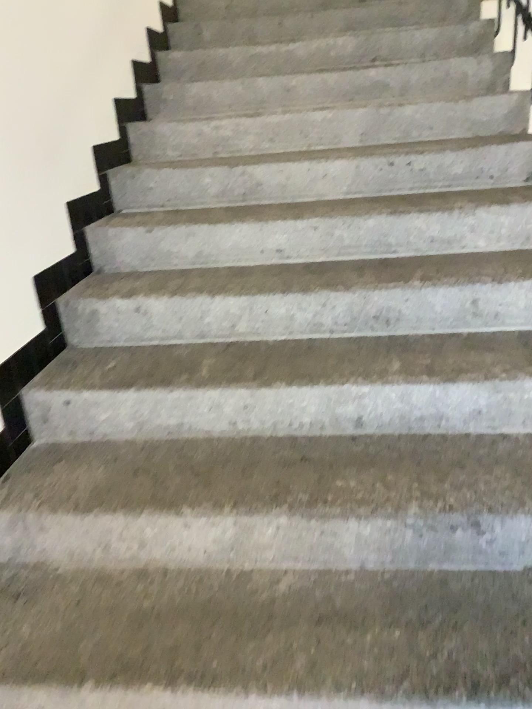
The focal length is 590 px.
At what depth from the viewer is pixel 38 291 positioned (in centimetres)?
165

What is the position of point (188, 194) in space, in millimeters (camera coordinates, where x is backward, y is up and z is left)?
(-2199, 571, 285)

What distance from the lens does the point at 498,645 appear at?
107 centimetres

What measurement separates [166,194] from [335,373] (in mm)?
1104

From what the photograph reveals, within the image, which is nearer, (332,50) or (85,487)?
(85,487)

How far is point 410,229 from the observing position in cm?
190

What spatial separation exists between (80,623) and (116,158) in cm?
167

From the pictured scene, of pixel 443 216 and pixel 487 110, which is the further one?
pixel 487 110

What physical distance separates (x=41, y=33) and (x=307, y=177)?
3.17 ft

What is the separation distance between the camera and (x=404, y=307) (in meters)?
1.66

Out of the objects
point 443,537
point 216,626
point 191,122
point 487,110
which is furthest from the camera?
point 191,122

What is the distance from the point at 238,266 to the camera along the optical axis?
1.94 meters

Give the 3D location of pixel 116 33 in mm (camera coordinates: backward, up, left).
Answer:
(-2352, 1252, 592)

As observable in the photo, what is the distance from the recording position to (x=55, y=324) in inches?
68.6

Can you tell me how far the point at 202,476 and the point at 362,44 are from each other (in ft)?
7.78

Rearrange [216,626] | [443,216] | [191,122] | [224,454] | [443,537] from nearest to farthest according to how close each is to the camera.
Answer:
[216,626] → [443,537] → [224,454] → [443,216] → [191,122]

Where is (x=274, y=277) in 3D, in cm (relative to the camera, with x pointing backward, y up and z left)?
(-179, 21, -3)

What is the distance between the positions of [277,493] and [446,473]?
38 cm

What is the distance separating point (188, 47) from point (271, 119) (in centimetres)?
88

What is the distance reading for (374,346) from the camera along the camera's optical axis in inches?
62.6

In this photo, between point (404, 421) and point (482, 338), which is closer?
point (404, 421)

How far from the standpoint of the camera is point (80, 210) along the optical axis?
195cm

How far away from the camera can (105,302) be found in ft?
5.78
